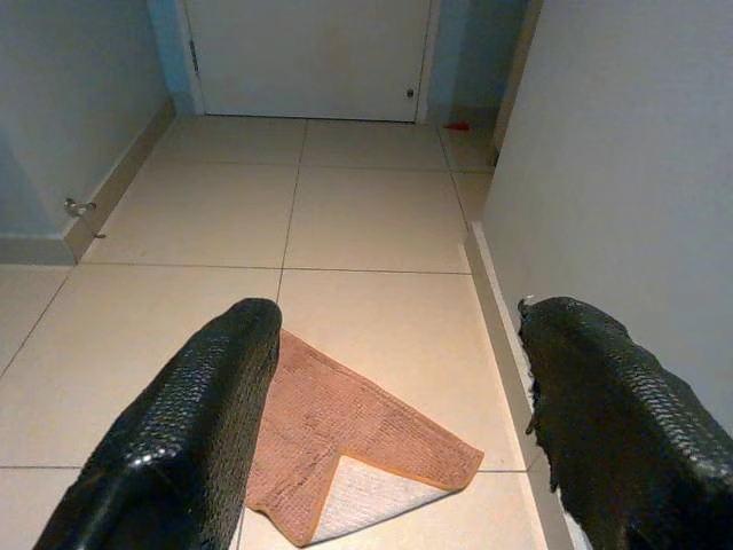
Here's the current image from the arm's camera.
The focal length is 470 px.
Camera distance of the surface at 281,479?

approximately 825 mm

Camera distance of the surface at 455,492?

approximately 827 mm

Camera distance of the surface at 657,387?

approximately 65 mm

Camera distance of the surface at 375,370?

approximately 980 mm

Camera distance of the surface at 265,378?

approximately 90 mm

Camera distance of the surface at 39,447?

approximately 844 mm

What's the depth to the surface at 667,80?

approximately 556 mm

